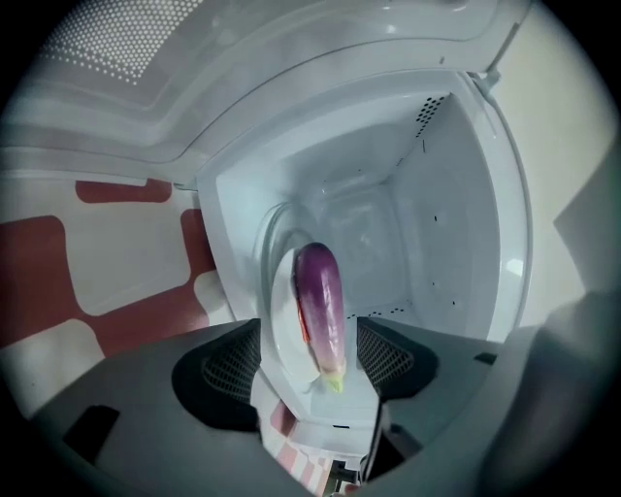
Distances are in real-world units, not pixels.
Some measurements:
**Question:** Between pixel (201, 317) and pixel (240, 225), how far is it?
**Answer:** Roughly 8.7cm.

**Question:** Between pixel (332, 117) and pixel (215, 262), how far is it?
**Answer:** Roughly 13.5cm.

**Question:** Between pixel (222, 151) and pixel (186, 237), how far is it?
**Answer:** Roughly 8.0cm.

